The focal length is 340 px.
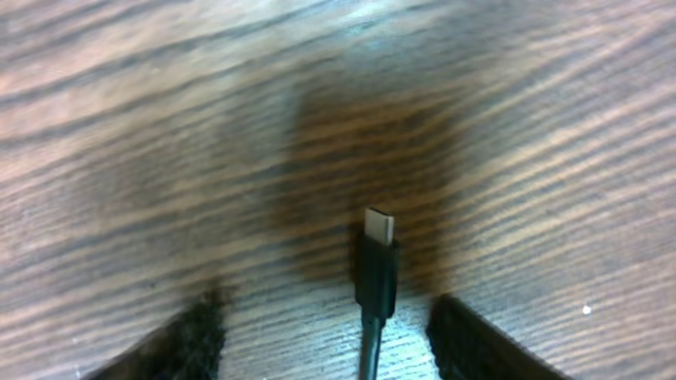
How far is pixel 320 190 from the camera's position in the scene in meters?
0.090

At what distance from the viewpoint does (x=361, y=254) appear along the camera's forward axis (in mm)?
92

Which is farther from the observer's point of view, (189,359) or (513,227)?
(513,227)

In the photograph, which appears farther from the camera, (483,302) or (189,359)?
(483,302)

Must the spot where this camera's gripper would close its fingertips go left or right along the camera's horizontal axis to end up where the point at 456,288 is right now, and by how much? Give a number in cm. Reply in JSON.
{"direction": "right", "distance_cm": 3.5}

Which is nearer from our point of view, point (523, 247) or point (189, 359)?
point (189, 359)

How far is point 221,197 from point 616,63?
0.103m

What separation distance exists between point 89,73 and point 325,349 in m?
0.098

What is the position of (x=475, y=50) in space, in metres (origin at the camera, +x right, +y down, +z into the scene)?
(0.033, -0.033, 0.080)

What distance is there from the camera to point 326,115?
85 mm

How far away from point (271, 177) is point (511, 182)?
62 millimetres

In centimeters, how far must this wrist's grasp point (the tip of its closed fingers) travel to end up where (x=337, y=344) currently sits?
1.5

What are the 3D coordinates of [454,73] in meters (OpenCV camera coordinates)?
(0.029, -0.028, 0.082)

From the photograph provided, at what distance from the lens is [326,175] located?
89mm

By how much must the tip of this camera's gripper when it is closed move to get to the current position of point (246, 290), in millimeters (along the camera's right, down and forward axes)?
(-25, -5, 4)

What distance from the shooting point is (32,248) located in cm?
9.5

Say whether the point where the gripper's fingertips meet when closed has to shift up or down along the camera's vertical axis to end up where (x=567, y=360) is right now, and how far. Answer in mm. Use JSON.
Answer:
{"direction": "down", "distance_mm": 18}

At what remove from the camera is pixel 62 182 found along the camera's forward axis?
0.295 ft

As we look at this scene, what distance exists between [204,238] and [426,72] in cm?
7.2

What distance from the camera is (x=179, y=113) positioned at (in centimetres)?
8.5

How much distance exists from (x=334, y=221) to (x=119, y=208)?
58 millimetres

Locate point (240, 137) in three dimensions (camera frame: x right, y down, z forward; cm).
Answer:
(-2.4, -1.3, 8.6)

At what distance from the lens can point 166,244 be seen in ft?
0.310

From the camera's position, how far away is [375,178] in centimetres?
8.9

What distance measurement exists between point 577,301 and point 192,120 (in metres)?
0.117
